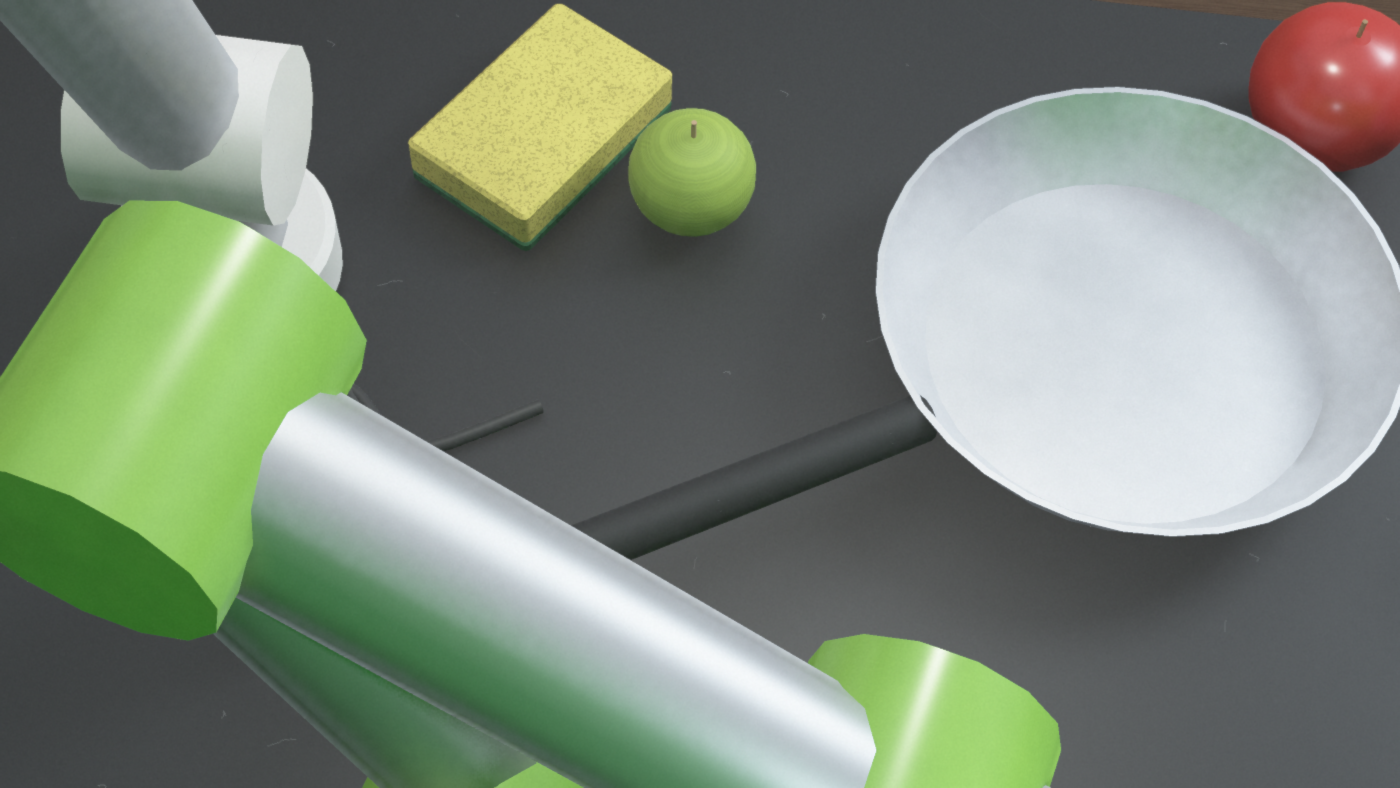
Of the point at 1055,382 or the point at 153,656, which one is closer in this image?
the point at 153,656

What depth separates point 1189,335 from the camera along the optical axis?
97.2cm

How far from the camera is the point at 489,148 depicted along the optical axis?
0.987 meters

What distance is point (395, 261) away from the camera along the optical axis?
38.85 inches

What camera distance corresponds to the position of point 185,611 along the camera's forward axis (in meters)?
0.534

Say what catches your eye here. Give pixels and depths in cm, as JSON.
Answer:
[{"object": "pan", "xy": [1108, 326], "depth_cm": 97.3}]

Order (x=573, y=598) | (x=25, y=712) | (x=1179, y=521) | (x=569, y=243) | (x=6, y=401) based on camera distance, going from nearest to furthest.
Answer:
1. (x=6, y=401)
2. (x=573, y=598)
3. (x=25, y=712)
4. (x=1179, y=521)
5. (x=569, y=243)

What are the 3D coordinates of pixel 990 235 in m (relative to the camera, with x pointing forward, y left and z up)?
(0.998, -0.139, 0.076)

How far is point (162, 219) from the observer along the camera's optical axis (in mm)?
538

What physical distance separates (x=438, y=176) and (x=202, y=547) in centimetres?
50.1

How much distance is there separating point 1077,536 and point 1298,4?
151.4 centimetres

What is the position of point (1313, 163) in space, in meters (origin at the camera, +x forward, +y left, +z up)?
(0.974, -0.287, 0.108)

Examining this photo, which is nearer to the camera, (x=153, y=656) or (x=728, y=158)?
(x=153, y=656)

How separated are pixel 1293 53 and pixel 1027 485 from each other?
247 millimetres

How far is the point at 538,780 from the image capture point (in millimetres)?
647

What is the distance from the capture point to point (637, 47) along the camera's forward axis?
105.8cm

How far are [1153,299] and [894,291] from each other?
0.131 m

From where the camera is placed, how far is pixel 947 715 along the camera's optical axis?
0.585 m
